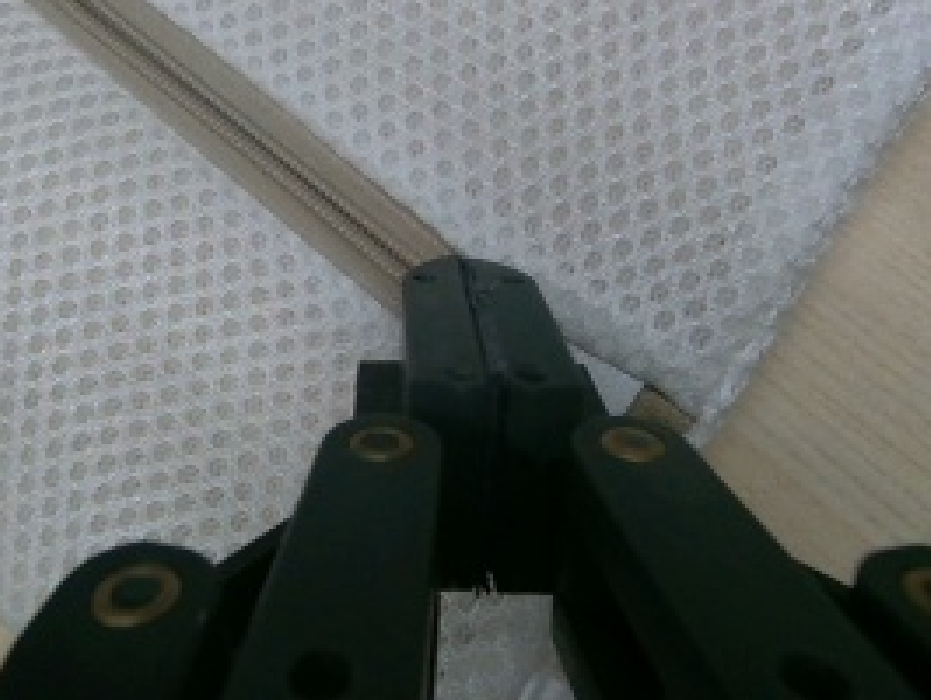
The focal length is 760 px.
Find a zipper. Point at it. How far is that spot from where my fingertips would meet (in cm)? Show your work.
Where the fingertips would meet: pixel (458, 324), depth ≈ 11.2 cm
Zipper: pixel (183, 85), depth ≈ 12.8 cm
Ahead = object depth - fingertip depth = 12.8 - 11.2 = 1.6 cm
Right of the fingertips ≈ -4.5 cm
Down from the fingertips ≈ -3.9 cm
Total distance = √(ahead² + right² + down²) = √(1.6² + (-4.5)² + (-3.9)²) = 6.2 cm
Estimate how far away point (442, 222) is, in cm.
11.2
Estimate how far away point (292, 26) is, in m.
0.125
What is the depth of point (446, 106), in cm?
11.9
